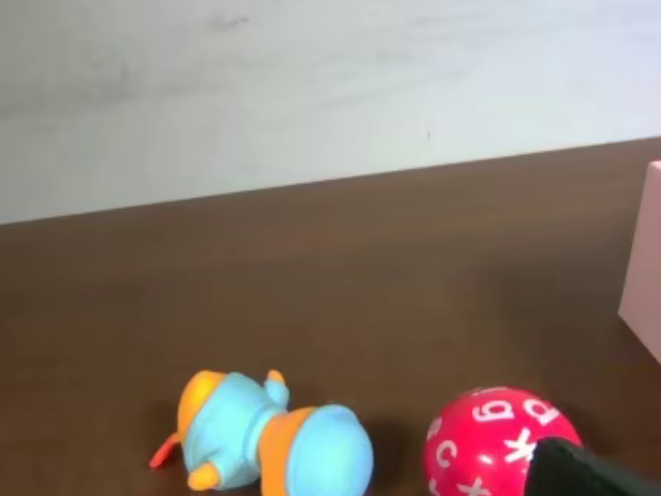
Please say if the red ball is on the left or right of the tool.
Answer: right
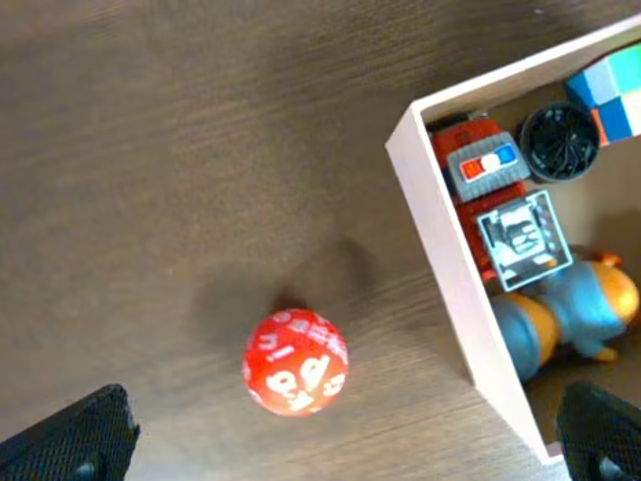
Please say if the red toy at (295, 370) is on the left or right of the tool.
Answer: left
